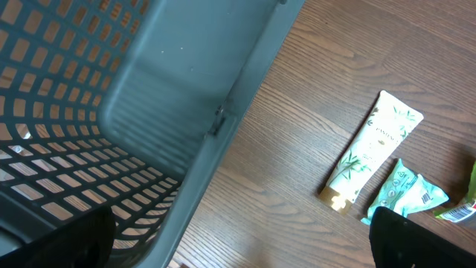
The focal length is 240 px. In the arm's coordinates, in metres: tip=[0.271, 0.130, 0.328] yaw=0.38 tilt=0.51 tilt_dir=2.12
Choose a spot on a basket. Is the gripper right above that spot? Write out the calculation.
Basket: pixel (132, 74)
Going straight down, the gripper lands at: (256, 163)
Gap right in the image ≈ -0.238 m
Gap up in the image ≈ 0.167 m
Image right, in the arm's axes = (cos(yaw), sin(yaw)) = (cos(0.38), sin(0.38)) = (0.929, 0.371)
Image up, in the arm's axes = (-sin(yaw), cos(yaw)) = (-0.371, 0.929)
Move = gap right × image right + gap up × image up = -0.238 × (0.929, 0.371) + 0.167 × (-0.371, 0.929) = (-0.283, 0.067) m
New position = tip + move = (0.271, 0.130) + (-0.283, 0.067) = (-0.012, 0.197) m
Distance to move = √((-0.283)² + 0.067²) = 0.291 m
Lined up (within 0.02 m)? 0.291 ≥ 0.02, so no
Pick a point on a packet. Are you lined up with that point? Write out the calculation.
Packet: pixel (409, 194)
Going straight down, the gripper lands at: (256, 163)
Gap right in the image ≈ 0.235 m
Gap up in the image ≈ -0.042 m
Image right, in the arm's axes = (cos(yaw), sin(yaw)) = (cos(0.38), sin(0.38)) = (0.929, 0.371)
Image up, in the arm's axes = (-sin(yaw), cos(yaw)) = (-0.371, 0.929)
Move = gap right × image right + gap up × image up = 0.235 × (0.929, 0.371) + (-0.042) × (-0.371, 0.929) = (0.234, 0.048) m
New position = tip + move = (0.271, 0.130) + (0.234, 0.048) = (0.505, 0.178) m
Distance to move = √(0.234² + 0.048²) = 0.239 m
Lined up (within 0.02 m)? 0.239 ≥ 0.02, so no
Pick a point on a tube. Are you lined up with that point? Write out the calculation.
Tube: pixel (394, 119)
Going straight down, the gripper lands at: (256, 163)
Gap right in the image ≈ 0.225 m
Gap up in the image ≈ 0.075 m
Image right, in the arm's axes = (cos(yaw), sin(yaw)) = (cos(0.38), sin(0.38)) = (0.929, 0.371)
Image up, in the arm's axes = (-sin(yaw), cos(yaw)) = (-0.371, 0.929)
Move = gap right × image right + gap up × image up = 0.225 × (0.929, 0.371) + 0.075 × (-0.371, 0.929) = (0.181, 0.153) m
New position = tip + move = (0.271, 0.130) + (0.181, 0.153) = (0.452, 0.283) m
Distance to move = √(0.181² + 0.153²) = 0.237 m
Lined up (within 0.02 m)? 0.237 ≥ 0.02, so no
